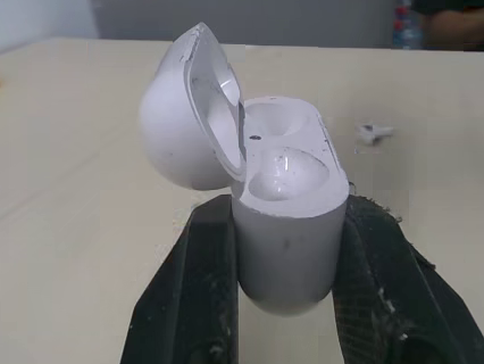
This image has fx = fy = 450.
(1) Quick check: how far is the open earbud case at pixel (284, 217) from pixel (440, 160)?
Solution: 26.9cm
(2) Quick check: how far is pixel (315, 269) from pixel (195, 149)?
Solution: 3.0cm
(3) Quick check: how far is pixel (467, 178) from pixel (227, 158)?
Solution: 25.3cm
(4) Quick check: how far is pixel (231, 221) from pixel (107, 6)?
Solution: 87.6cm
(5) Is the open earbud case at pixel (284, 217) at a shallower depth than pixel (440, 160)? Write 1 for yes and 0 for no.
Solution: 1
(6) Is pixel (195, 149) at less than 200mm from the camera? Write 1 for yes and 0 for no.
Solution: 1
